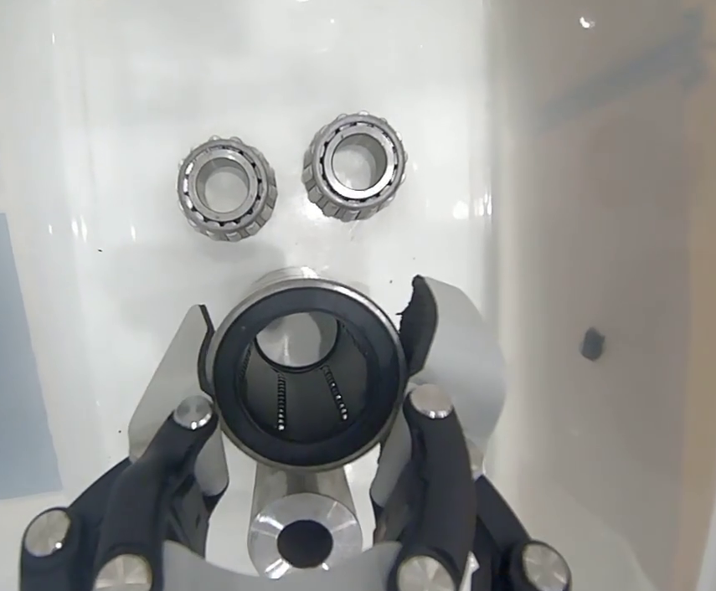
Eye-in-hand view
far object the spot at pixel (610, 363) vs the spot at pixel (198, 410): the spot at pixel (610, 363)
distance from camera to the plain metal sleeve near (301, 537): 12.4 centimeters
the spot at pixel (535, 464) distance from lens: 16.1 centimeters
the spot at pixel (145, 523) observed depth: 6.1 centimeters
the spot at pixel (427, 14) z distance from camera: 15.9 centimeters
the spot at pixel (4, 28) distance from viewpoint: 13.3 centimeters
distance the plain metal sleeve near (301, 537) to the spot at pixel (535, 464): 9.5 centimeters
the spot at pixel (414, 28) observed depth: 15.9 centimeters
